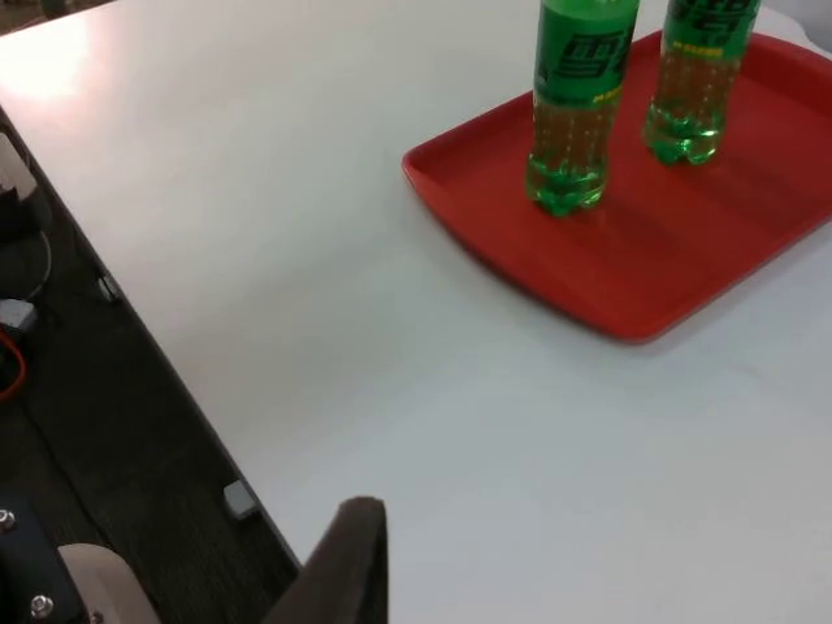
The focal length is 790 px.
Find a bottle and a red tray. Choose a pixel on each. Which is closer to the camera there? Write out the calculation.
Bottle: at (585, 35), depth ≈ 49.3 cm
Red tray: at (674, 234), depth ≈ 58.3 cm
Comparison: 49.3 < 58.3
Answer: bottle
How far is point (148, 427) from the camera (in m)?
1.480
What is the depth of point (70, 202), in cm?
63.8
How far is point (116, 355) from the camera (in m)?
1.601
